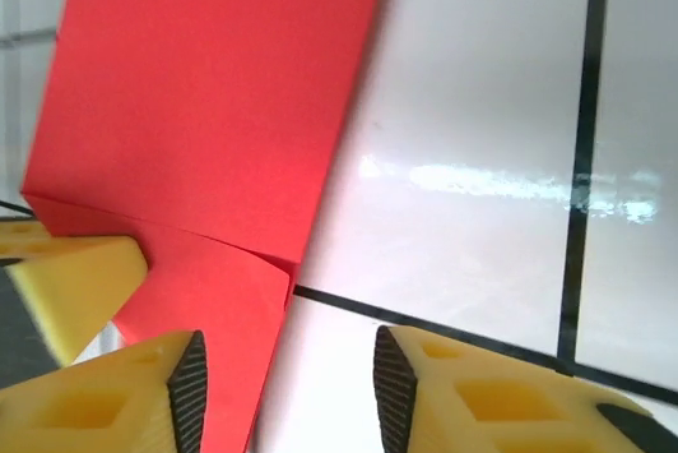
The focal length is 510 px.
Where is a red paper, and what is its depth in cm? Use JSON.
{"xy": [208, 55], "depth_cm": 15.6}
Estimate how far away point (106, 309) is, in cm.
15.5
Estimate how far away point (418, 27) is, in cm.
14.3
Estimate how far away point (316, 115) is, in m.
0.155
